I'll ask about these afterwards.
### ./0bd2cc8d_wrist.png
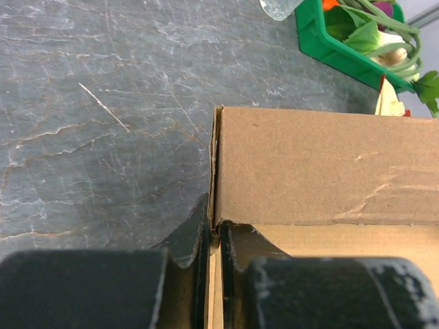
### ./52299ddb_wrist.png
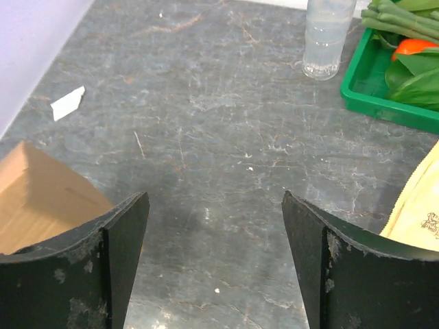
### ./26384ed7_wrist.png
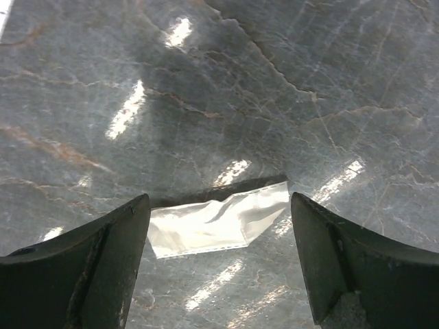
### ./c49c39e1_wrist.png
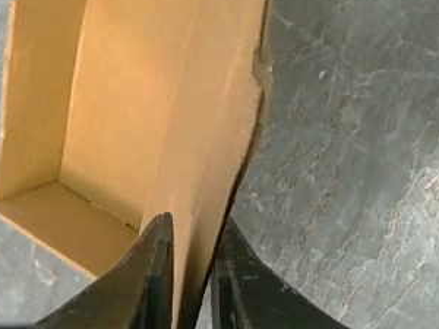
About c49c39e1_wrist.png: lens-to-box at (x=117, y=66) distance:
0.311 m
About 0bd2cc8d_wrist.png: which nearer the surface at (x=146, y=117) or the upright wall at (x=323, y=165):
the upright wall at (x=323, y=165)
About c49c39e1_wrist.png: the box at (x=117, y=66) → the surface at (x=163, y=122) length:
0.040 m
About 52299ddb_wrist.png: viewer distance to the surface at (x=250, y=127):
0.488 m
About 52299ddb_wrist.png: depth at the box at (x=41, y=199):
0.202 m
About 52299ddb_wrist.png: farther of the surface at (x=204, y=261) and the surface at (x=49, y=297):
the surface at (x=204, y=261)
